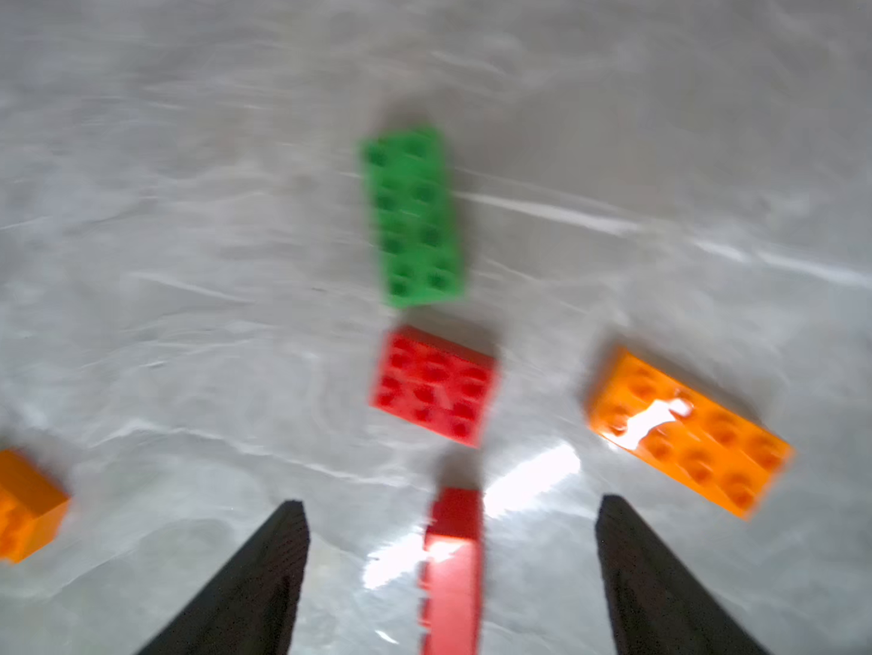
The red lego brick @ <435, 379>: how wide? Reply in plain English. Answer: I'd say 4.7 centimetres.
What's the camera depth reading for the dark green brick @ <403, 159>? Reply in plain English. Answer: It's 15.8 centimetres away.
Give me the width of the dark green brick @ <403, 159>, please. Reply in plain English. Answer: That'd be about 3.3 centimetres.
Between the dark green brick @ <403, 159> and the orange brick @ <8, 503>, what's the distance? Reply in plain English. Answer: Around 27.4 centimetres.
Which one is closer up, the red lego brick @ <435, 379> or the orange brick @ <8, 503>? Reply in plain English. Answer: The red lego brick, I think.
